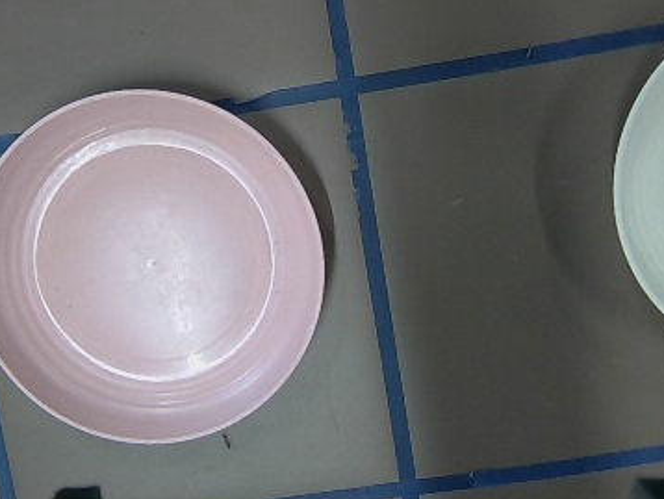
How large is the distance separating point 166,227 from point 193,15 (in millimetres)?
123

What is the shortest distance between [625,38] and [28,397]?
408mm

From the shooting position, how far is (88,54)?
1.592 ft

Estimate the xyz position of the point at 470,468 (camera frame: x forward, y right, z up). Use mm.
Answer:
(526, 82, -130)

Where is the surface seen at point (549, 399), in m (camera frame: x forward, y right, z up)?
(0.517, 0.127, -0.088)

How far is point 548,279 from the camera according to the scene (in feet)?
1.655

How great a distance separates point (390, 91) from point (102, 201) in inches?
7.05

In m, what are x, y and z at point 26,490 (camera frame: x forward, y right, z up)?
(0.535, -0.189, -0.149)

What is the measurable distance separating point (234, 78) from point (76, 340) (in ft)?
0.599

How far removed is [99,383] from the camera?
0.515 meters

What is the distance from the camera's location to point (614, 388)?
0.516 metres

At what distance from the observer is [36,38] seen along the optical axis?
484 millimetres

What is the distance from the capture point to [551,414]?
1.703 feet

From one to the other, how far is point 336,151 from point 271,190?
0.044 metres

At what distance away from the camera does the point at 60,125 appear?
0.474 metres

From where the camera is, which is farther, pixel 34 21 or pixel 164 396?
pixel 164 396

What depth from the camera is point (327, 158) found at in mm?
494

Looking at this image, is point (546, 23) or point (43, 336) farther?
point (43, 336)

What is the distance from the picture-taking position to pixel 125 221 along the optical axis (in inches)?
19.73

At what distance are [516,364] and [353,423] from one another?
0.336 ft

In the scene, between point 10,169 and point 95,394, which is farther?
point 95,394
